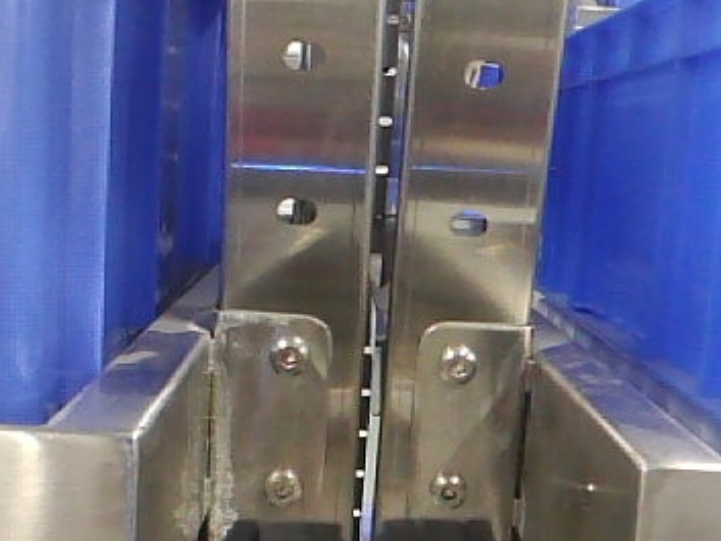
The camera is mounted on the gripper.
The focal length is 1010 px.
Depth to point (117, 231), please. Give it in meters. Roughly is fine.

0.31

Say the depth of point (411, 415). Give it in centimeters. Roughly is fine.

34

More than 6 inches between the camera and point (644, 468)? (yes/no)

Yes.

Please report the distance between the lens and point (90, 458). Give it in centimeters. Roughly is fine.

23

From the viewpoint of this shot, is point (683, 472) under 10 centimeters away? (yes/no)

No.

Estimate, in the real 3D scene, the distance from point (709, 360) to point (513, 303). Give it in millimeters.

67

